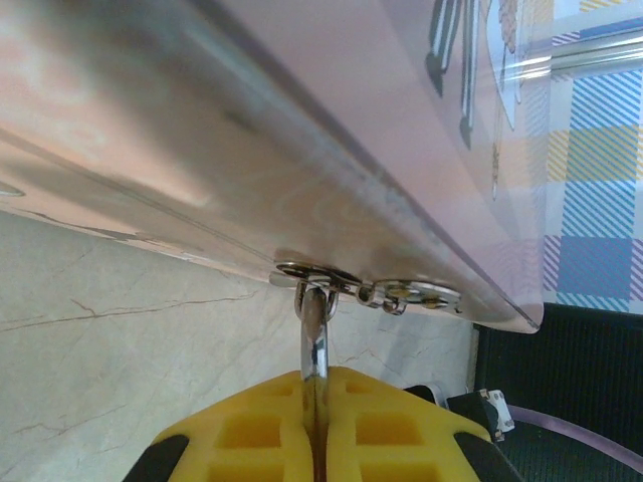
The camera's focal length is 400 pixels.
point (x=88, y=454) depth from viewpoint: 10.5 centimeters
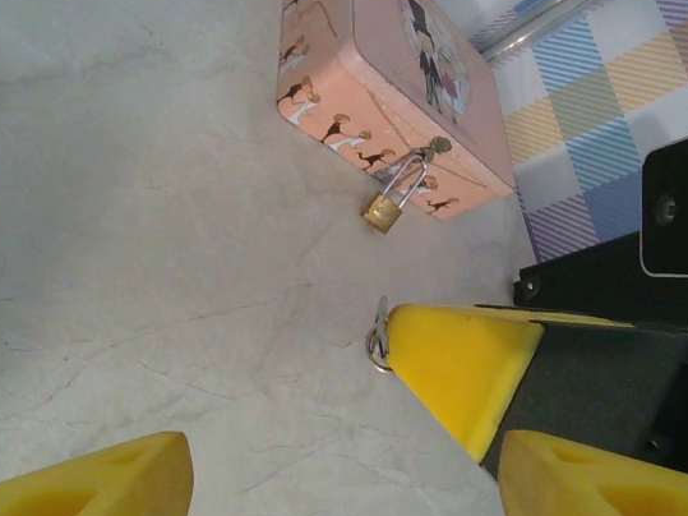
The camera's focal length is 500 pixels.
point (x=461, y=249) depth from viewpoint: 56.5 centimeters
